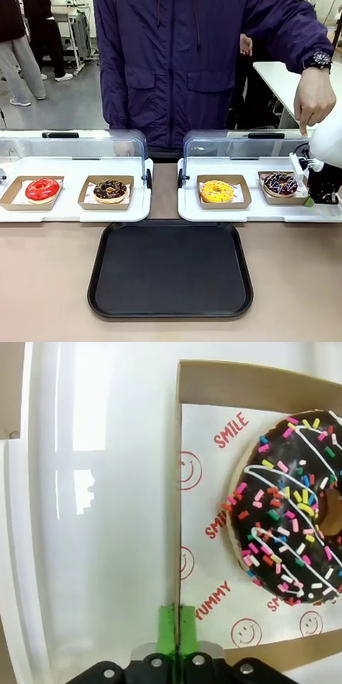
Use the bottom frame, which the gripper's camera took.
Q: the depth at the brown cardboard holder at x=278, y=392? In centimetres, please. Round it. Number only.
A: 14
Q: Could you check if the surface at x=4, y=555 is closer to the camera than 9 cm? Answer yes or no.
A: No.
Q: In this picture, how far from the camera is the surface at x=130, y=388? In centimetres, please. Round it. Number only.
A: 14
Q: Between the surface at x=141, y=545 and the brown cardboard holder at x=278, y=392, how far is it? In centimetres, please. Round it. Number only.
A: 10
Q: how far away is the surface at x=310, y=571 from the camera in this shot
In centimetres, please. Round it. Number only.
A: 13
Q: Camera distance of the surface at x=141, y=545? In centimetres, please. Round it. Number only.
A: 15
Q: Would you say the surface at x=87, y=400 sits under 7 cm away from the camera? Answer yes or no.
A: No.
